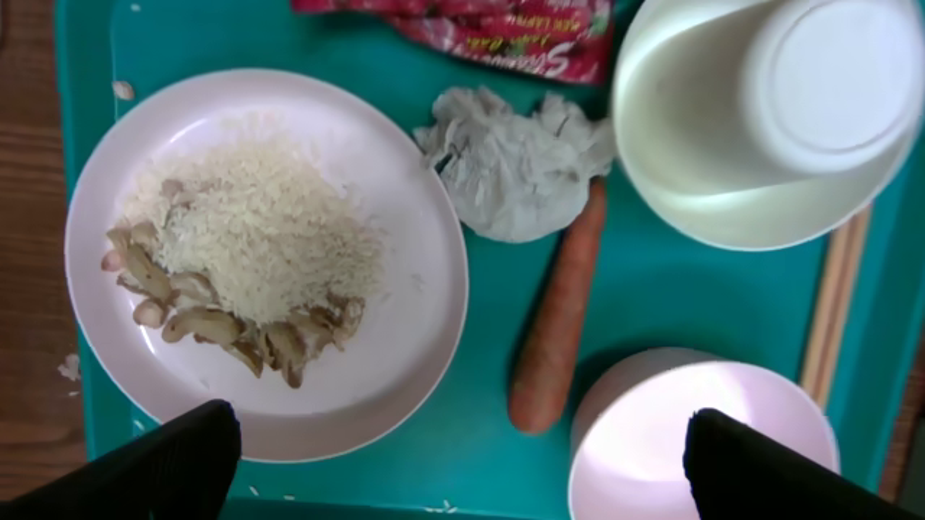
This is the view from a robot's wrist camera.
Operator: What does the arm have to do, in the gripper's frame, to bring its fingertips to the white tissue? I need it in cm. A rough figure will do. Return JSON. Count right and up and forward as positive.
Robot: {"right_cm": 2, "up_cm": 3, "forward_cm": 11}
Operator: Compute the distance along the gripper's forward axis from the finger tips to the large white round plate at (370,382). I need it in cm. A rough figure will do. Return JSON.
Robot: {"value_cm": 12}
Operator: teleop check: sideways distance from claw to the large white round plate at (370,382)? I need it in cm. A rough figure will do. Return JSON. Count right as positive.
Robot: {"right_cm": -5}
